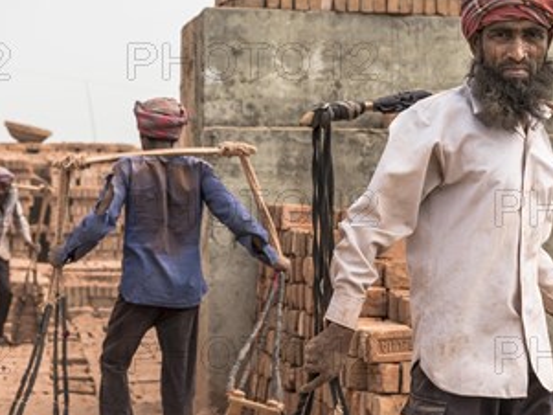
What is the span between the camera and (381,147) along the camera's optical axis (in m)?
8.68

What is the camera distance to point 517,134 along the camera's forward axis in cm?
374

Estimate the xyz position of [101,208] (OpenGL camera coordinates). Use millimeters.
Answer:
(-944, -6, -6862)

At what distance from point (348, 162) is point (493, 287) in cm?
493

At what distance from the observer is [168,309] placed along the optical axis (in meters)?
6.97

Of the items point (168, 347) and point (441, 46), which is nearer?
point (168, 347)

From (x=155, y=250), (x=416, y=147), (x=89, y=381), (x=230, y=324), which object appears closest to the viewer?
(x=416, y=147)

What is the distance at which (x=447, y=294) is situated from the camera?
3714mm

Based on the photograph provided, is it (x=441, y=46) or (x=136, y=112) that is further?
(x=441, y=46)

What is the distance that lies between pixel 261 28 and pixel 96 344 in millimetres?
5830

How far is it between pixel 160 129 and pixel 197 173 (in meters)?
0.32

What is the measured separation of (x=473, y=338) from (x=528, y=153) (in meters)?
0.58

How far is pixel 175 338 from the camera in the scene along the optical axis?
696cm

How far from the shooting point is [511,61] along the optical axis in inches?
146

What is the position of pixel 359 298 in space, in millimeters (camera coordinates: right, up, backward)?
(238, -262, -3624)

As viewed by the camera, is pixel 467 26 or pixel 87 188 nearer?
pixel 467 26

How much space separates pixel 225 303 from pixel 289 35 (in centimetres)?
189

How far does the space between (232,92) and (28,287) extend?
6693mm

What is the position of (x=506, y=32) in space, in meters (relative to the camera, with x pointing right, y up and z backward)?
(0.68, 0.52, -3.74)

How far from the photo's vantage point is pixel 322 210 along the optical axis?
4.03 metres

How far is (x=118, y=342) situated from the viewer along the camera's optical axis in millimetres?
6991

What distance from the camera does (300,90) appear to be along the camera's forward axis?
344 inches

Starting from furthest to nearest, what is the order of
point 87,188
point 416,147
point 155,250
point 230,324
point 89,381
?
point 87,188 → point 89,381 → point 230,324 → point 155,250 → point 416,147
